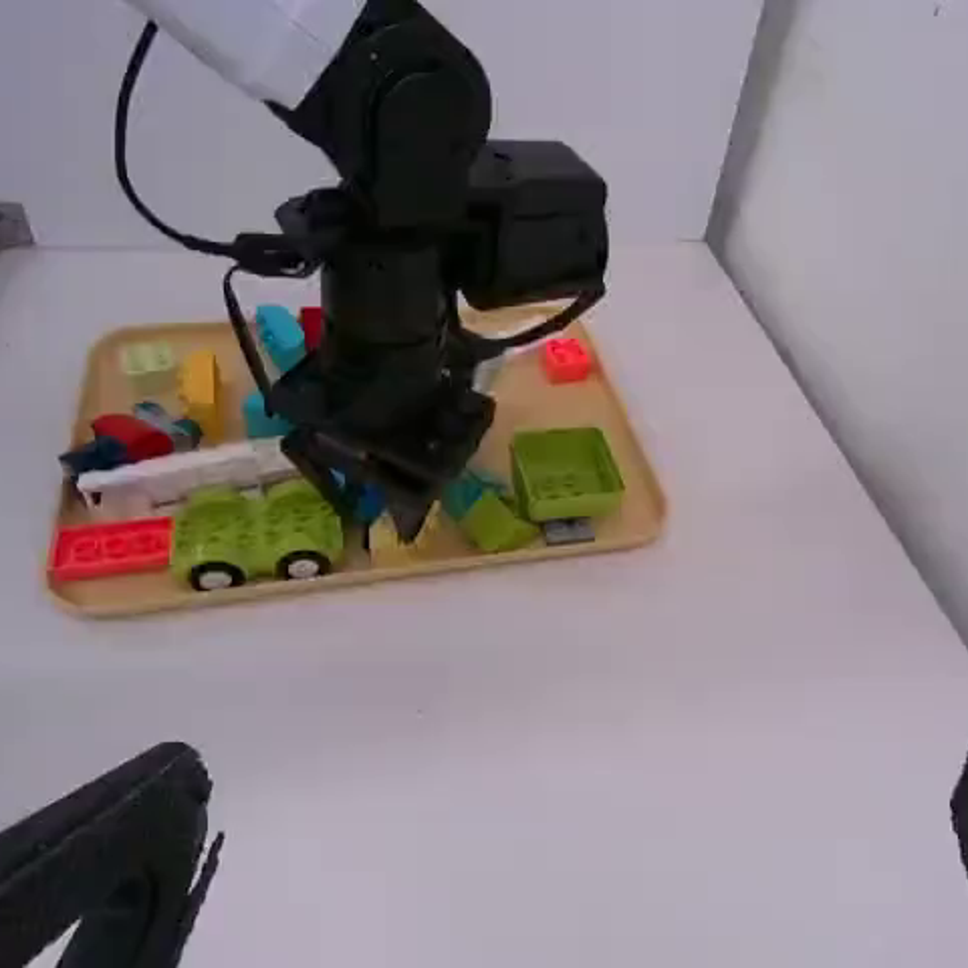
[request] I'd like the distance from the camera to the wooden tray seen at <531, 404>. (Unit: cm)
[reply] 61.4
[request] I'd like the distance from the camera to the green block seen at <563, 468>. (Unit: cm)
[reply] 52.0
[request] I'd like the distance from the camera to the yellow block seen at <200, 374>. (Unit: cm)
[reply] 54.0
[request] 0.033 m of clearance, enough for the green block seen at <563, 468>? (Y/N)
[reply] N
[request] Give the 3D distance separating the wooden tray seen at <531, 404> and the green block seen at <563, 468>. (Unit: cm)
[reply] 11.1
